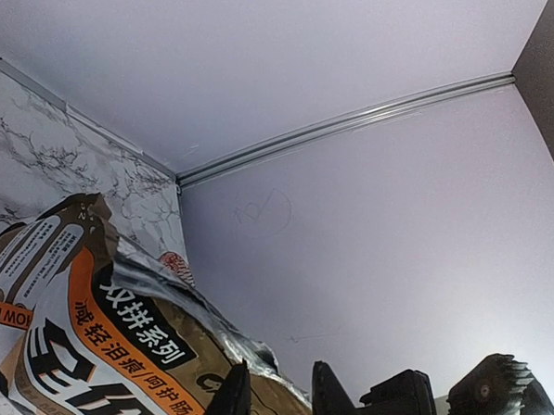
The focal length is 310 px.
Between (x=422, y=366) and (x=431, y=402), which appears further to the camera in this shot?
(x=422, y=366)

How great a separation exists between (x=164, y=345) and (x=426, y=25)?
0.640 meters

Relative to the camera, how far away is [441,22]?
1.560 feet

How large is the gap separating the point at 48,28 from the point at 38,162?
0.186m

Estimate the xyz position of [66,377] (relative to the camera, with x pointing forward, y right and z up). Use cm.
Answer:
(11.0, -10.0, -8.0)

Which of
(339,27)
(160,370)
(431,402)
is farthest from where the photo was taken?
(339,27)

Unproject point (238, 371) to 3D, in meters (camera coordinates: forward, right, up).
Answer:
(0.083, -0.012, -0.049)

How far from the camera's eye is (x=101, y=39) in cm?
35.3

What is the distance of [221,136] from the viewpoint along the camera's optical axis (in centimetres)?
68.9

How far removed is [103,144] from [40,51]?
0.209m

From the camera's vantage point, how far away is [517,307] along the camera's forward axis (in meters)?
0.541

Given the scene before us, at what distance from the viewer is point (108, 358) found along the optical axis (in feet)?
0.368

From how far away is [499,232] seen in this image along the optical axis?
59.4 cm

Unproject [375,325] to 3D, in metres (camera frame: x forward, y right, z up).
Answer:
(0.615, 0.211, -0.252)

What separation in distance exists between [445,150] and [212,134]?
0.549 meters

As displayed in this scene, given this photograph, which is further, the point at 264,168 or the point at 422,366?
the point at 264,168

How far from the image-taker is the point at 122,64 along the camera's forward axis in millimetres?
410

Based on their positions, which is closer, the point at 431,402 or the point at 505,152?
the point at 431,402

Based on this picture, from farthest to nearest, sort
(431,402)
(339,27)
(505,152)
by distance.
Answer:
(505,152) → (339,27) → (431,402)

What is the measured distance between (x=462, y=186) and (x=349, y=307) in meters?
0.383

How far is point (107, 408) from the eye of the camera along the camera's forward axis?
0.124m

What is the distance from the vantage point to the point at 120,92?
46.4cm

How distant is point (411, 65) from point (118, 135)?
2.056 feet
